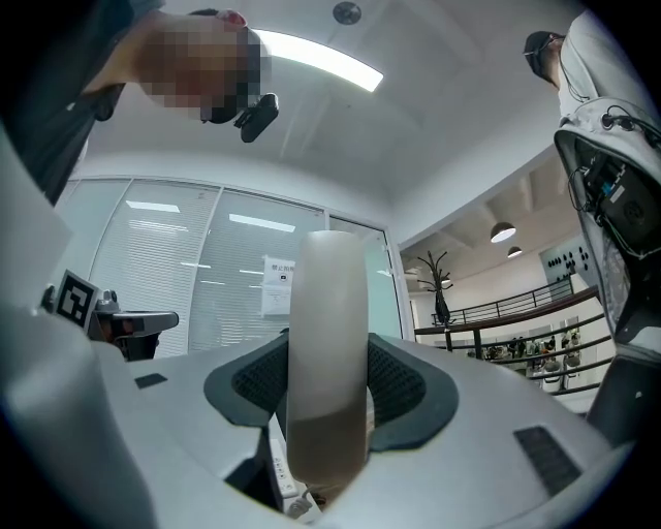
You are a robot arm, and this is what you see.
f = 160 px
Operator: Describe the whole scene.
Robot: A wide-angle view from a gripper shows a pale, rounded object between two dark jaws. Two people are at the upper left and upper right, one with a blurred face and the other with a backpack-like case of electronics. Behind them are a partition with blinds, a bright ceiling light and a curved balcony with railings.
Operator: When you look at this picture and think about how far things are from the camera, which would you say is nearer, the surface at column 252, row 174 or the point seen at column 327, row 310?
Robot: The point seen at column 327, row 310
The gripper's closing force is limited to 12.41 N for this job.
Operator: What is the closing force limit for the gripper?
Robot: 12.41 N
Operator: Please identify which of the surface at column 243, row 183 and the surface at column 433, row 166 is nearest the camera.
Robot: The surface at column 243, row 183
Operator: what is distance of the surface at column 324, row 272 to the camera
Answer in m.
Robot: 0.09 meters
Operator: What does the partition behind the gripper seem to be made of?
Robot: It seems to be made of glass panels in a light frame.
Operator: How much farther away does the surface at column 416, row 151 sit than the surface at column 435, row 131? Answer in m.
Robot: 0.30 meters
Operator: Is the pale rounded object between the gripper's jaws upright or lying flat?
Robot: It is upright.
